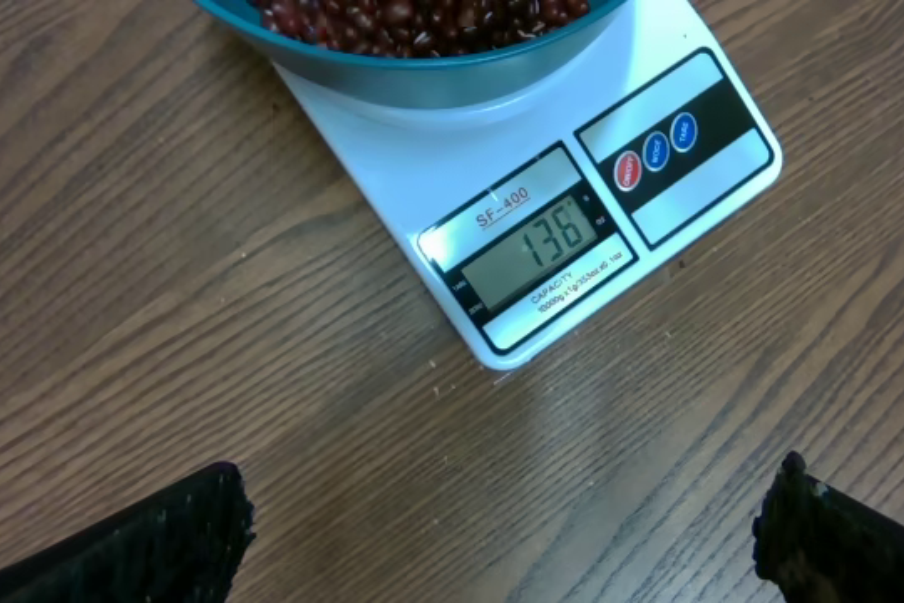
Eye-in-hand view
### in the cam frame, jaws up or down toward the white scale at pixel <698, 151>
Up.

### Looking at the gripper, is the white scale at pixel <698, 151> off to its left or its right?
Right.

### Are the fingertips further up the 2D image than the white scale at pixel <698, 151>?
No.

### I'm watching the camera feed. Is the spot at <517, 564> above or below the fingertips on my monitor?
Below.

